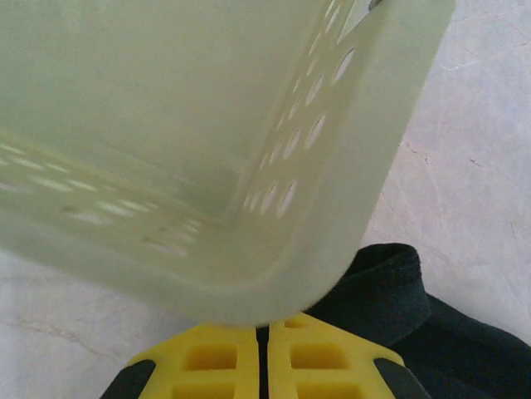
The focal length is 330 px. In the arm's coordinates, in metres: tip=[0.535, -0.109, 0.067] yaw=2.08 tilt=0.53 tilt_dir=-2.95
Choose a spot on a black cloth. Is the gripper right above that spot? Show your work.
Black cloth: pixel (461, 357)
Where the gripper would land: (244, 291)
Offset right in the picture ≈ 0.092 m
Offset up in the picture ≈ -0.030 m
Picture right, in the arm's axes = (cos(yaw), sin(yaw)) = (cos(2.08), sin(2.08)) = (-0.487, 0.873)
Picture up, in the arm's axes = (-sin(yaw), cos(yaw)) = (-0.873, -0.487)
Move = offset right · picture right + offset up · picture up = 0.092 · (-0.487, 0.873) + (-0.030) · (-0.873, -0.487) = (-0.019, 0.095) m
Goal = tip + move = (0.535, -0.109) + (-0.019, 0.095) = (0.516, -0.014) m
Length of the move = √((-0.019)² + 0.095²) = 0.097 m
Lined up (within 0.02 m)? 0.097 ≥ 0.02, so no
